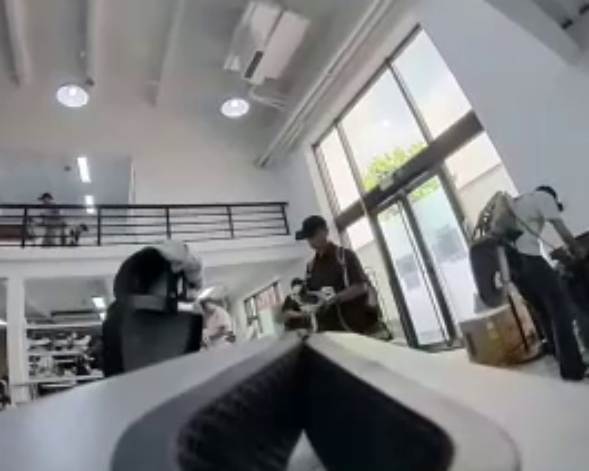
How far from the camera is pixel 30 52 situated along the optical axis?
4.37 meters

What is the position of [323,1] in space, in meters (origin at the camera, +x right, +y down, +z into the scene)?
(0.482, -3.907, 4.704)

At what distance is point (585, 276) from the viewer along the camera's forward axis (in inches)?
83.59

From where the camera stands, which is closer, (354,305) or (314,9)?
(354,305)

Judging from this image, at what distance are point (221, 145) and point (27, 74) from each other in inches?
161.47

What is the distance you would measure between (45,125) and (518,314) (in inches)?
297.22

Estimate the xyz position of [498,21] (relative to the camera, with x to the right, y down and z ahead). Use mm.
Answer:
(2303, -2300, 2849)

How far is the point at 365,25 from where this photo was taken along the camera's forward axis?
14.312 ft

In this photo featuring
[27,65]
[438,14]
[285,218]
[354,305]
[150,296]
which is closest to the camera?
[150,296]

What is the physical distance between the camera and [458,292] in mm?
4374

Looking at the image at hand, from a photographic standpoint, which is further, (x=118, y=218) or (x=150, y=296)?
(x=118, y=218)

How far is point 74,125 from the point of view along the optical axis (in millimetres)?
5386

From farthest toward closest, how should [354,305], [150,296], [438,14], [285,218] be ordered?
1. [285,218]
2. [438,14]
3. [354,305]
4. [150,296]

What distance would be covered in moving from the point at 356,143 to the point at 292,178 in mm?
1843

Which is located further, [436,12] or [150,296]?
[436,12]

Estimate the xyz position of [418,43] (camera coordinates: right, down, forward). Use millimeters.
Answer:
(1889, -2834, 4268)

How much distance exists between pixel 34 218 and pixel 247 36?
4630 millimetres

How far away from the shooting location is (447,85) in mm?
3997

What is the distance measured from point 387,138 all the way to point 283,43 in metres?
2.36

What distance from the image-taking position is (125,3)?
4.14 metres

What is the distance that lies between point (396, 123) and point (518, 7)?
333.2 centimetres

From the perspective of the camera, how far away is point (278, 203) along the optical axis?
7.40 metres

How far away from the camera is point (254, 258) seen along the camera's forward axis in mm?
6581
